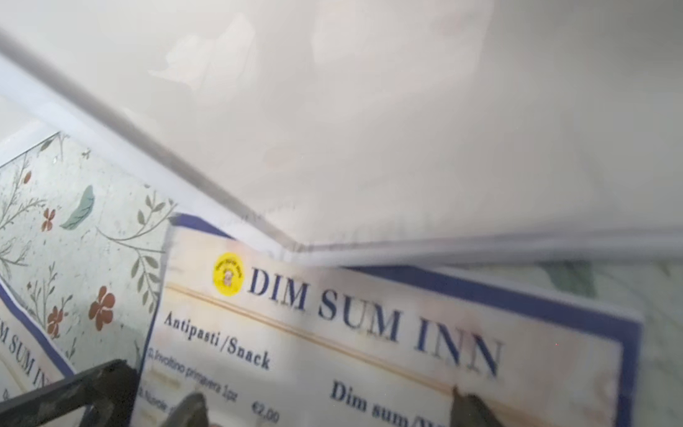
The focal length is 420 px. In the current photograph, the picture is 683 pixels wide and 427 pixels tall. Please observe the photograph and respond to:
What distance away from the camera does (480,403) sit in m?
0.091

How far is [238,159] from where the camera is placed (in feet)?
0.303

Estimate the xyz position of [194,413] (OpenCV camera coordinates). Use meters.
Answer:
(-0.030, 0.038, 0.088)

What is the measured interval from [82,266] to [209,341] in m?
0.086

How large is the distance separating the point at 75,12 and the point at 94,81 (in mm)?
14

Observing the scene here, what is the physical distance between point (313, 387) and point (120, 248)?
0.106 metres

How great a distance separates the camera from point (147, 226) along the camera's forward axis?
0.170 m

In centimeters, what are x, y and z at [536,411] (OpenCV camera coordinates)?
(4.2, 3.9, 9.4)

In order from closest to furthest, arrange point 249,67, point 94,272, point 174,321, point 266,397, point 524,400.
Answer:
point 249,67 → point 524,400 → point 266,397 → point 174,321 → point 94,272

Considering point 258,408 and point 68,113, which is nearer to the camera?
point 68,113

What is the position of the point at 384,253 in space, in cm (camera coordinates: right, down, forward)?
(1.1, 1.0, 11.6)

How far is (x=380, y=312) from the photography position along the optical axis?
115 mm

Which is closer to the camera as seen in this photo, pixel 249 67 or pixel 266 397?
pixel 249 67

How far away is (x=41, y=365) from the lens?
192 mm

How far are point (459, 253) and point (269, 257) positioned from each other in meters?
0.060

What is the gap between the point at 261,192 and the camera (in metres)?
0.103

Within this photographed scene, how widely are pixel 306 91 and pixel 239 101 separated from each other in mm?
13

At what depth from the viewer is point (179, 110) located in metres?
0.080

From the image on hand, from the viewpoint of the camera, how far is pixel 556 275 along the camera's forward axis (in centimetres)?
9.5

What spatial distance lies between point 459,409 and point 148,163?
0.084 m

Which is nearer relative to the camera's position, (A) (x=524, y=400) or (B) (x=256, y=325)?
(A) (x=524, y=400)

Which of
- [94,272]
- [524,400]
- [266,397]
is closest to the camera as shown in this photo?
[524,400]

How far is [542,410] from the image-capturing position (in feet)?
0.305
